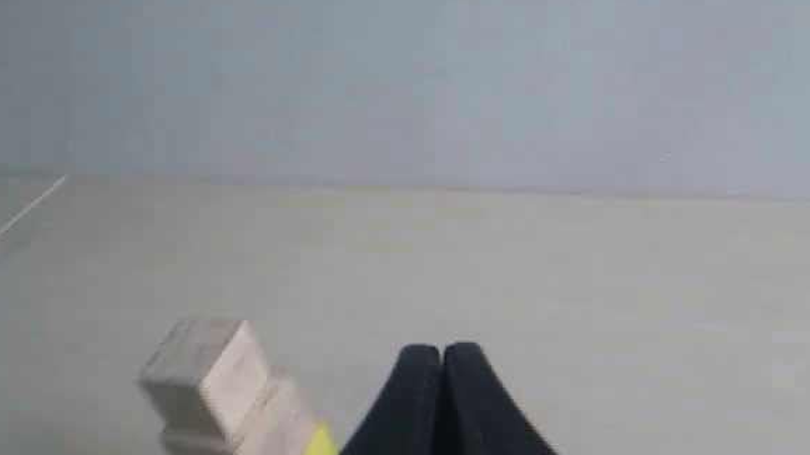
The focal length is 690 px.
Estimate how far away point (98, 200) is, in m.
0.946
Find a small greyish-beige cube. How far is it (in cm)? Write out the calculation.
Position in the image: (205, 377)
Endpoints: (172, 427), (242, 320)
Apparent size = √((242 − 172)² + (427 − 320)²) = 128 px
True size ≈ 6.5 cm
Distance = focal length × true size / apparent size = 690 × 6.5 / 128 = 35.0 cm
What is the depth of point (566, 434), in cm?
51.6
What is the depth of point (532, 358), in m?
0.578
